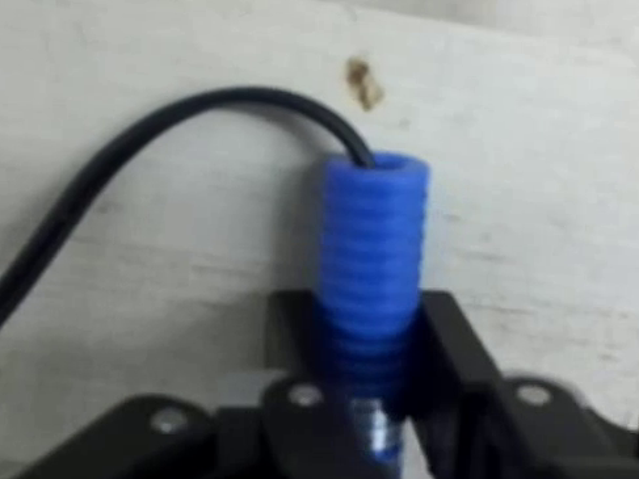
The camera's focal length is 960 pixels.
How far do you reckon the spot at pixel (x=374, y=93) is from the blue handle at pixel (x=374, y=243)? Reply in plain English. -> roughly 1.0 inches
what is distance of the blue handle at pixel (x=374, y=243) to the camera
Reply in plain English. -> 6.2 inches, roughly.
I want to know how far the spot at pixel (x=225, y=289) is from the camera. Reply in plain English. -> It's 6.7 inches away.
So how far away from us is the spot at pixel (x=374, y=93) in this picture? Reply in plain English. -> 6.4 inches from the camera.
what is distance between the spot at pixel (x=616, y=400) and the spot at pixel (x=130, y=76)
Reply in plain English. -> Approximately 4.4 inches.
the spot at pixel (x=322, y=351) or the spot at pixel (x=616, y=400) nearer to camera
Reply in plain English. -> The spot at pixel (x=322, y=351) is nearer the lens.
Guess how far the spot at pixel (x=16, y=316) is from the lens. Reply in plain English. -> Somewhere near 6.4 inches.
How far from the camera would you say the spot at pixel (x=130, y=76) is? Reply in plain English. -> It's roughly 6.0 inches from the lens.
